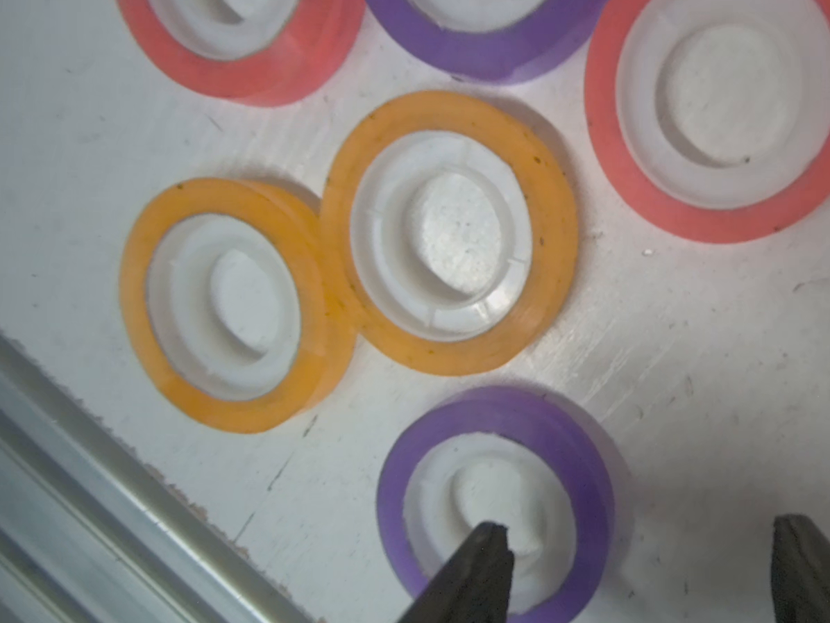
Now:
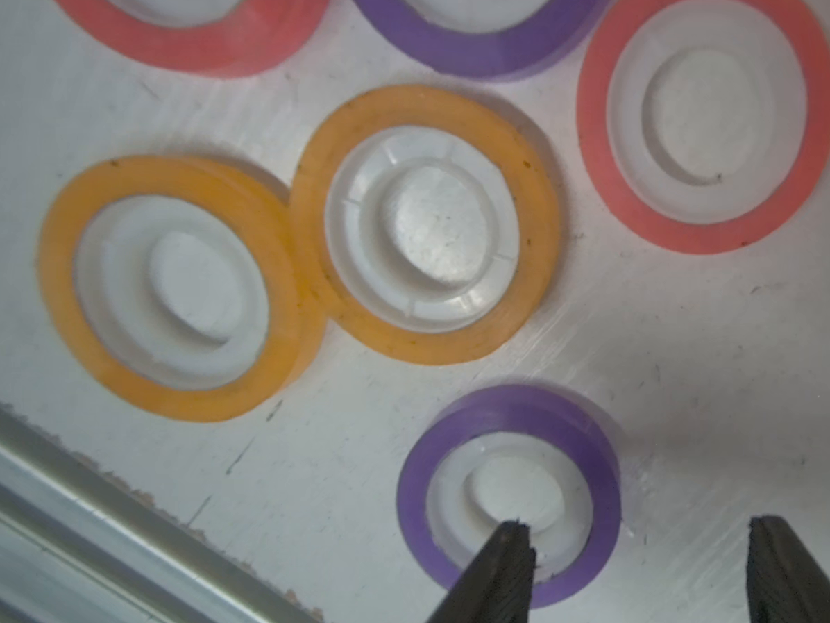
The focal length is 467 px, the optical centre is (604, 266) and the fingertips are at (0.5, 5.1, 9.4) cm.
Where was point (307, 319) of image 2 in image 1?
[335, 330]
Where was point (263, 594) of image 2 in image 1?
[297, 621]
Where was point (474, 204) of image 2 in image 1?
[490, 207]
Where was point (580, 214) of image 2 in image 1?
[598, 211]
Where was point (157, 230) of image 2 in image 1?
[216, 249]
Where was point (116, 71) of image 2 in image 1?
[192, 110]
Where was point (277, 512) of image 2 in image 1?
[311, 532]
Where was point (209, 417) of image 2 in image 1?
[248, 429]
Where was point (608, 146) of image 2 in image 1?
[619, 133]
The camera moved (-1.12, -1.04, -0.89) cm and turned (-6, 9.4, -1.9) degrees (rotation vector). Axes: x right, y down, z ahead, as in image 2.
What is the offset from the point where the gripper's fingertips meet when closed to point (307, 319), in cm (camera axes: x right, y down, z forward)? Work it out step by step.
Match in image 1: (335, 330)
Lens distortion: small
Corrected for the turn = (335, 330) rotated by (6, -9.4, 1.9) degrees = (223, 274)
Shift in x = 223 - 307 = -84 px
Pixels from centre = 223 - 604 = -381 px
Depth = (focal length * move right - pixels from centre * move ahead) / shift = (467 * (-1.12) - (-381) * (-0.89)) / (-84) = (-523.04 - 339.09) / (-84) = -862.13 / (-84) = 10.3 cm
Right of the camera = (x - centre x) * depth / focal length = (307 - 604) * 10.3 / 467 = -6.6 cm
Down from the camera = (y - centre y) * depth / focal length = (319 - 266) * 10.3 / 467 = 1.2 cm
Offset = (right, down, depth) - fingertips = (-6.6, 1.2, 10.3) - (0.5, 5.1, 9.4) = (-7.1, -3.9, 0.9) cm
Between the fingers? no
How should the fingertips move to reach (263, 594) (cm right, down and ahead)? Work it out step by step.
Match in image 1: (297, 621)
Lens distortion: small
Corrected for the turn = (297, 621) rotated by (6, -9.4, 1.9) degrees = (191, 577)
Shift in x = 191 - 263 = -72 px
Pixels from centre = 191 - 604 = -413 px
Depth = (focal length * move right - pixels from centre * move ahead) / shift = (467 * (-1.12) - (-413) * (-0.89)) / (-72) = (-523.04 - 367.57) / (-72) = -890.61 / (-72) = 12.4 cm
Right of the camera ~ -9.2 cm
Down from the camera ~ 8.2 cm
Offset = (right, down, depth) - fingertips = (-9.2, 8.2, 12.4) - (0.5, 5.1, 9.4) = (-9.7, 3.1, 3.0) cm
Between the fingers? no
